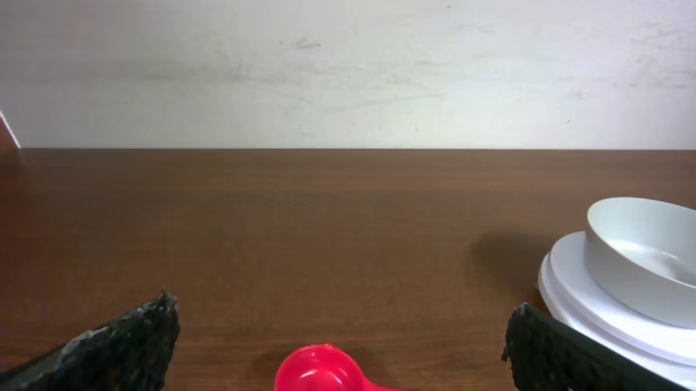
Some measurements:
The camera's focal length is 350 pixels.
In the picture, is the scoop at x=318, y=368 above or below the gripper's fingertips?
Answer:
below
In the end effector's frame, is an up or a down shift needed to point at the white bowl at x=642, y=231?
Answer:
down
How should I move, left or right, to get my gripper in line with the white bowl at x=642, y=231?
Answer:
right
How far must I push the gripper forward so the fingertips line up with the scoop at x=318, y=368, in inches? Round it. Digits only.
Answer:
4
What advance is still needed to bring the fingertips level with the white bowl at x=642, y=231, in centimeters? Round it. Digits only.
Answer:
20
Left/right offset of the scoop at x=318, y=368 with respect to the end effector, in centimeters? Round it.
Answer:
left 2
